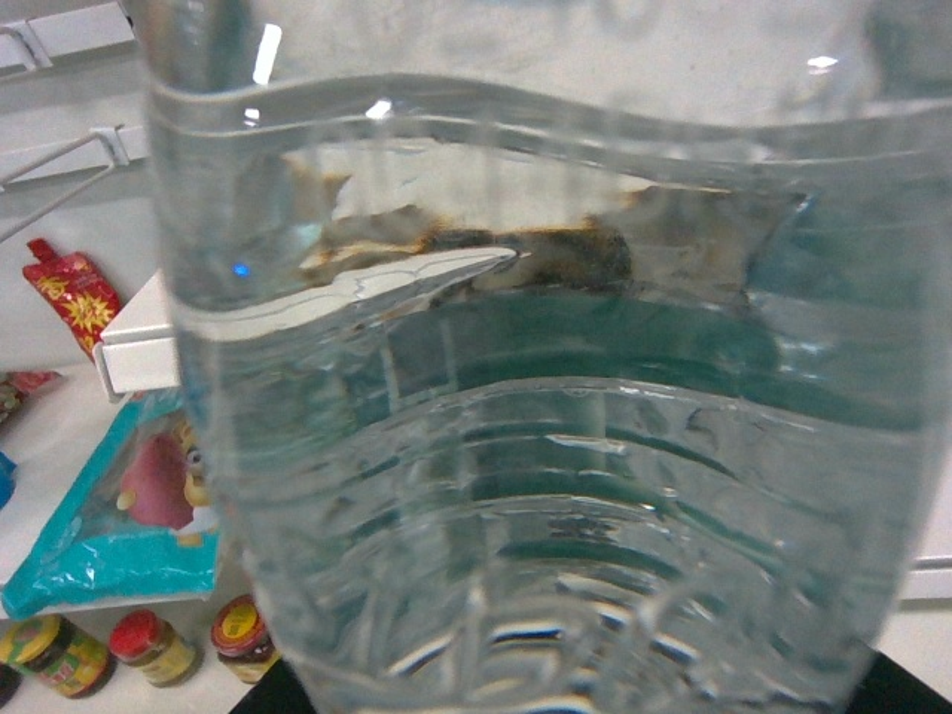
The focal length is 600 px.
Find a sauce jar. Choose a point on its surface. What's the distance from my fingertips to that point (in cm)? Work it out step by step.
Where the fingertips would meet: at (540, 507), depth ≈ 10.1 cm
Sauce jar: at (146, 643), depth ≈ 68.8 cm
Ahead = object depth − fingertip depth = 68.8 − 10.1 = 58.7 cm
Right of the fingertips ≈ -40.5 cm
Down from the fingertips ≈ 29.2 cm
Straight-line distance = √(ahead² + right² + down²) = √(58.7² + (-40.5)² + 29.2²) = 77.1 cm
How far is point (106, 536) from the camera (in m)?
0.496
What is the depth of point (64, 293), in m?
0.716
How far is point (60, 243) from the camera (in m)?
0.689
